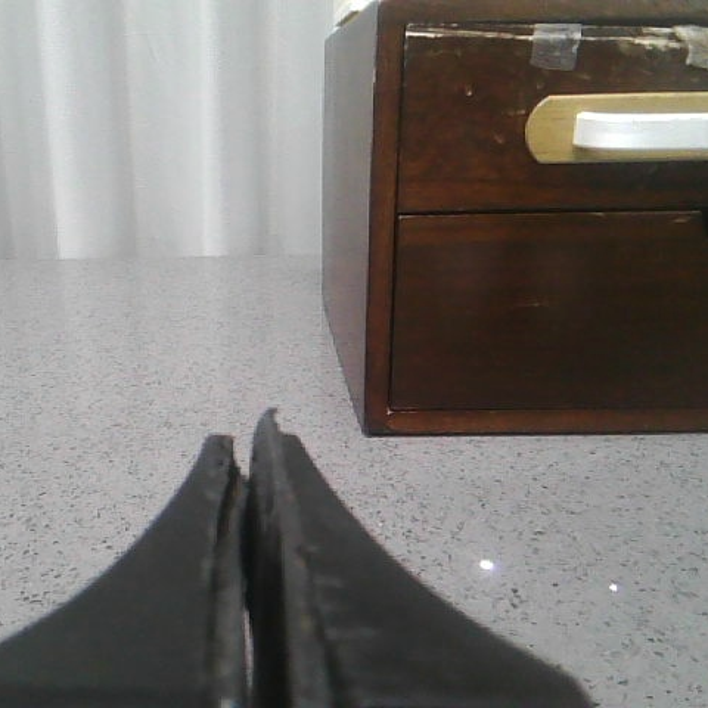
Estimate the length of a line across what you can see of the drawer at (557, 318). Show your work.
Physical size: about 9.8 cm
Edges: (556, 213), (558, 408)
Size in the image = sqrt((558 - 556)^2 + (408 - 213)^2) = 195 px
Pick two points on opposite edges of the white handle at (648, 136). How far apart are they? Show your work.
Physical size: about 1.5 cm
Edges: (648, 152), (649, 114)
Size in the image = sqrt((649 - 648)^2 + (152 - 114)^2) = 38 px
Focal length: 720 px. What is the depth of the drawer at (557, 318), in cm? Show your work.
Distance from the camera = focal length * physical size / size in the image = 720 * 9.8 / 195 = 36.2 cm
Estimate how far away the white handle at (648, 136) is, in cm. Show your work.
Distance from the camera = focal length * physical size / size in the image = 720 * 1.5 / 38 = 28.4 cm
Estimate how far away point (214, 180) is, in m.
0.766
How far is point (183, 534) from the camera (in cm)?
8.7
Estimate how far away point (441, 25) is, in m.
0.313
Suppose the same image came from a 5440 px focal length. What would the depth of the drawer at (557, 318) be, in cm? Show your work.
Distance from the camera = focal length * physical size / size in the image = 5440 * 9.8 / 195 = 273.4 cm
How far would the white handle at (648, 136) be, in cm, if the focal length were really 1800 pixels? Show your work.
Distance from the camera = focal length * physical size / size in the image = 1800 * 1.5 / 38 = 71.1 cm
